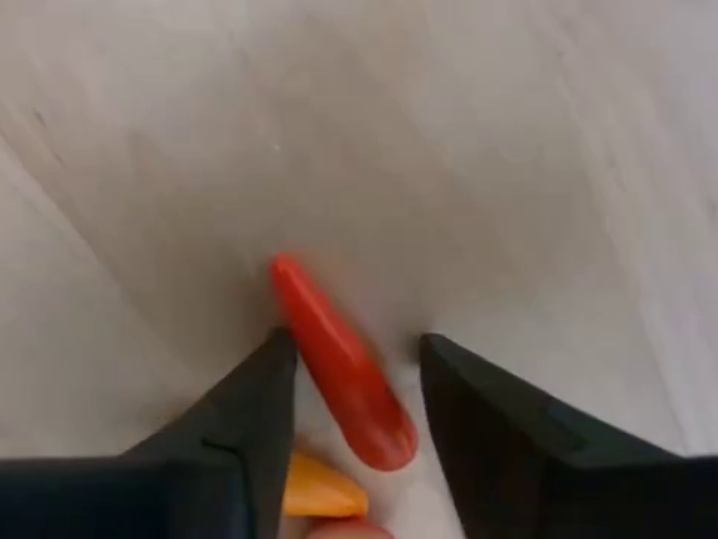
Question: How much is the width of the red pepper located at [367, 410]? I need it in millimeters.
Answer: Roughly 13 millimeters

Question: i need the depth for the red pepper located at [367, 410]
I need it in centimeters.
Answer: Roughly 10.2 centimeters

